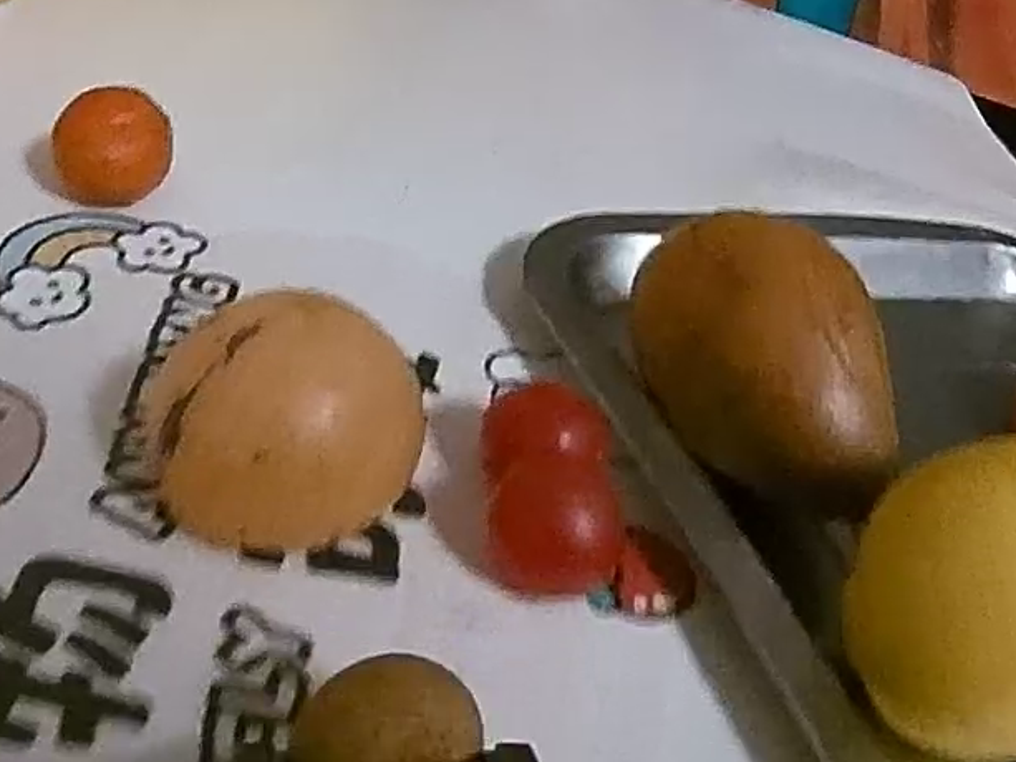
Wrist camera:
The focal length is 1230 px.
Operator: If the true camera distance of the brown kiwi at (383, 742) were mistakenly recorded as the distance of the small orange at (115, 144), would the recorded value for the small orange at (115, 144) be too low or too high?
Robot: Too low
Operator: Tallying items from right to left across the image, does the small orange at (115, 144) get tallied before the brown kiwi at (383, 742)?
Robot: No
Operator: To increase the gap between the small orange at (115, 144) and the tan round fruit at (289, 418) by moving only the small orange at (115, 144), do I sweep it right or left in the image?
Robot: Left
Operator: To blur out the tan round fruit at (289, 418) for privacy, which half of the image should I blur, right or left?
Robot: Left
